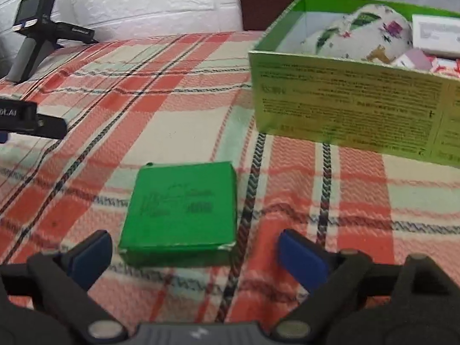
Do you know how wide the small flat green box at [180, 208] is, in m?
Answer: 0.060 m.
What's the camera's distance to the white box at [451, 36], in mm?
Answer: 189 mm.
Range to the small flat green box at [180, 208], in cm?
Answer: 16.7 cm.
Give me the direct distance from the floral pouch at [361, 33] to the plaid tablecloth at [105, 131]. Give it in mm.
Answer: 249 mm.
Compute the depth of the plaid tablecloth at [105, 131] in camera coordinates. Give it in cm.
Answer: 29.3 cm.
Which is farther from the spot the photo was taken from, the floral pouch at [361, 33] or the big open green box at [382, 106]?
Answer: The floral pouch.
